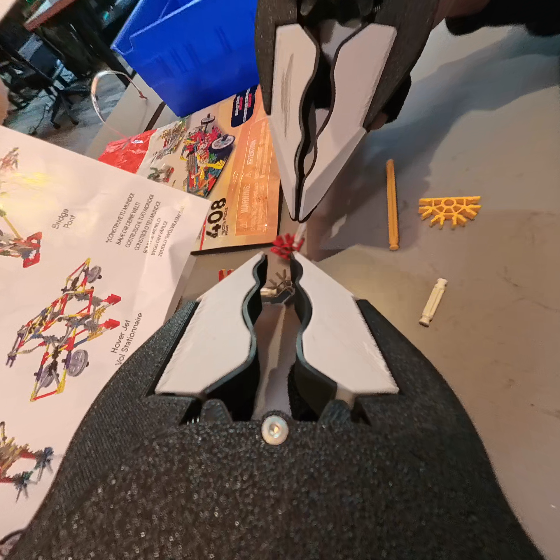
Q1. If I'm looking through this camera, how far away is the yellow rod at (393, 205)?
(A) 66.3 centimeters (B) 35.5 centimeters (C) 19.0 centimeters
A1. C

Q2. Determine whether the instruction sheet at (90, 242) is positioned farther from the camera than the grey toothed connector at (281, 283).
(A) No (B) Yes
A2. A

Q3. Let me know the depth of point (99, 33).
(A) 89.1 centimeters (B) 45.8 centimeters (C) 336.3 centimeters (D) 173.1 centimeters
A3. D

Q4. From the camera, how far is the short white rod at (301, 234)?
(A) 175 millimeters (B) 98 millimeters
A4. A

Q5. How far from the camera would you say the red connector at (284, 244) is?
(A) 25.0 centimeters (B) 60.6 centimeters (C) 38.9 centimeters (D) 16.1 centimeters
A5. D

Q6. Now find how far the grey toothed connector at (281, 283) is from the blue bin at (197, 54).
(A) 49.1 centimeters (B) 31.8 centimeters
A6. B

